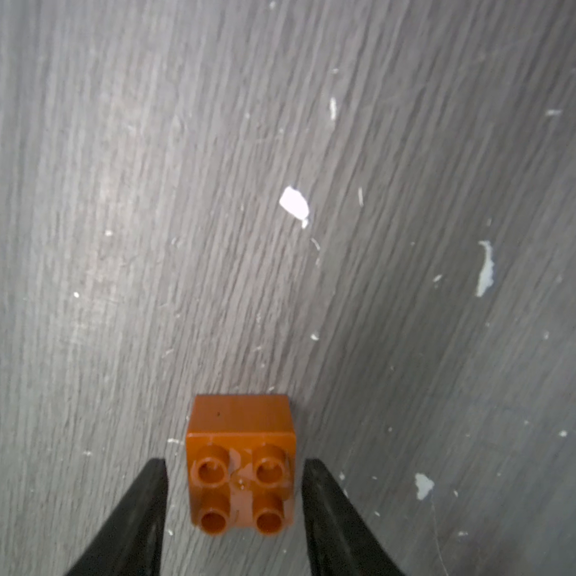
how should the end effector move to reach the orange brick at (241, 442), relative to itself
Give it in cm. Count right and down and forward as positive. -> -0.2, -1.3, -0.1
